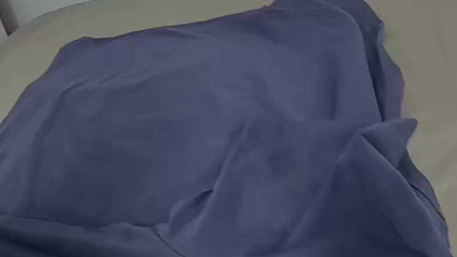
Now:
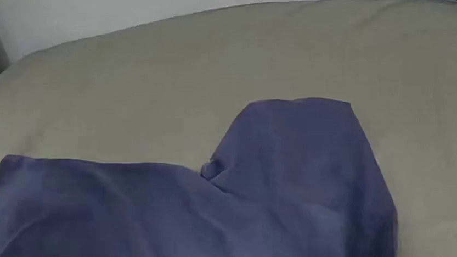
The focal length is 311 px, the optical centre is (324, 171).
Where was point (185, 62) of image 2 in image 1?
[216, 1]
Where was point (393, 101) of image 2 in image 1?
[398, 20]
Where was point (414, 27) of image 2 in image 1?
out of view
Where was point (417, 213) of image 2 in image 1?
[425, 76]
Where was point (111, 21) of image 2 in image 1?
out of view
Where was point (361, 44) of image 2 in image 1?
out of view
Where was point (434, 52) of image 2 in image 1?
out of view
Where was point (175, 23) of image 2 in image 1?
out of view
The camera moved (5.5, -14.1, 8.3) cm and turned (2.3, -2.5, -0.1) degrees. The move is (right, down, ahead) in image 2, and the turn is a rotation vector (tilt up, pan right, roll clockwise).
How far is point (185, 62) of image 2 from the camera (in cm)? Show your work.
Same point in image 1: (216, 1)
Lens distortion: too large to triangulate
Depth: about 53.2 cm
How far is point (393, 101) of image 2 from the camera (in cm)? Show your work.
Same point in image 1: (398, 20)
Lens distortion: too large to triangulate
Depth: about 39.2 cm
